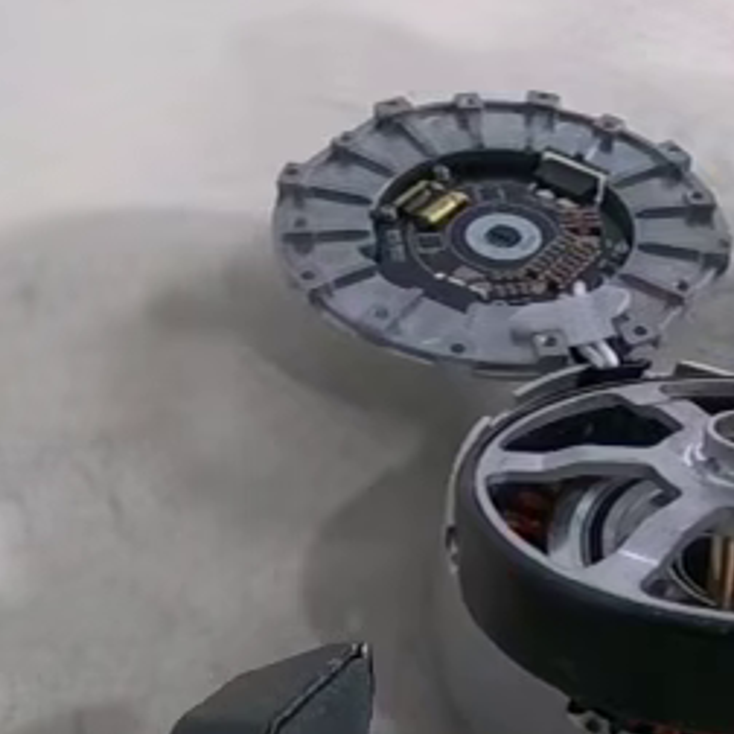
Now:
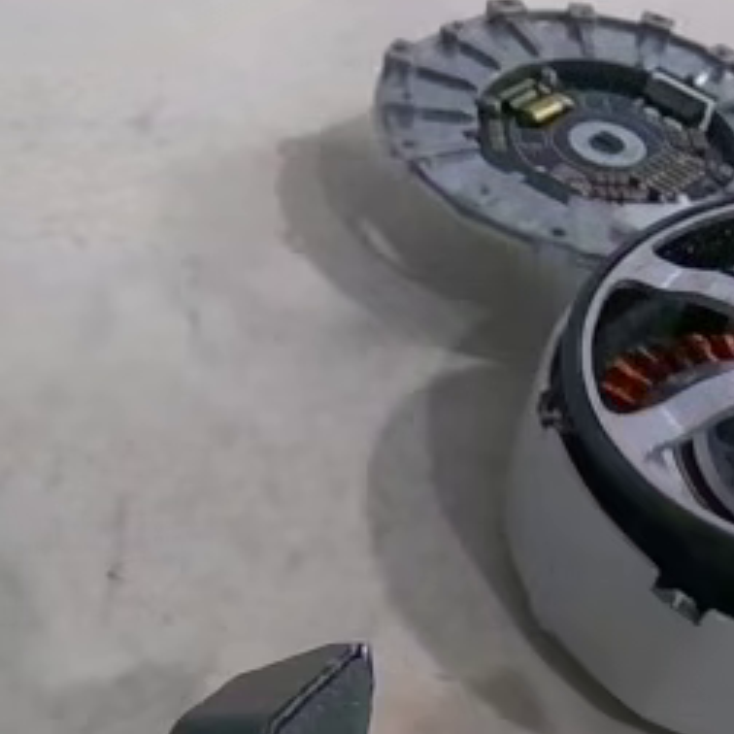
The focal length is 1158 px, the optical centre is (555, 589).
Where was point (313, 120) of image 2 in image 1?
[195, 257]
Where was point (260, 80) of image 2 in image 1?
[136, 223]
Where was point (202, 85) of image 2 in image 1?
[80, 243]
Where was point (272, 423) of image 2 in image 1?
[209, 598]
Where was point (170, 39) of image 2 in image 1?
[40, 197]
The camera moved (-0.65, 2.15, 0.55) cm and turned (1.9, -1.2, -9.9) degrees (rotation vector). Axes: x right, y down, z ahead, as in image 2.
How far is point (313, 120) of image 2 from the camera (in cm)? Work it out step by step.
In image 1: (195, 257)
Lens distortion: small
Corrected for the turn = (195, 257) rotated by (-1.9, 1.2, 9.9) degrees = (283, 246)
Shift in y = 246 - 120 = 126 px
Pixels from centre = 246 - 589 = -343 px
Depth = (focal length · move down - pixels from centre · move ahead) / shift = (1158 · 2.15 - (-343) · 0.55) / 126 = (2489.7 - (-188.65)) / 126 = 2678.35 / 126 = 21.3 cm
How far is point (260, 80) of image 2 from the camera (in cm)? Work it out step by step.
In image 1: (136, 223)
Lens distortion: too large to triangulate
Depth ≈ 21.3 cm
